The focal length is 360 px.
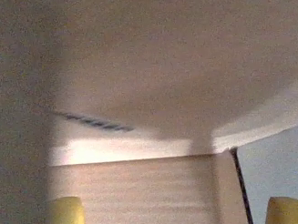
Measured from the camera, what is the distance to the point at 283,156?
0.123 metres

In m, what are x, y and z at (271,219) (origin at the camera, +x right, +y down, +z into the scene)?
(0.031, 0.027, 0.091)

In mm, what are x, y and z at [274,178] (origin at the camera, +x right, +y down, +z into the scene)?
(44, 23, 124)

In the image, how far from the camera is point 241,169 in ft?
0.430

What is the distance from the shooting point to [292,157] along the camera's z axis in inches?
4.78

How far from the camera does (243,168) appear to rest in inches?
5.15

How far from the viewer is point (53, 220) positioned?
0.082 m

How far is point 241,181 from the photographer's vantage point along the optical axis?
5.14 inches

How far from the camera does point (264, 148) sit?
127mm

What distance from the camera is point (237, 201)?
5.13 inches

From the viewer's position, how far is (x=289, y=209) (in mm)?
82
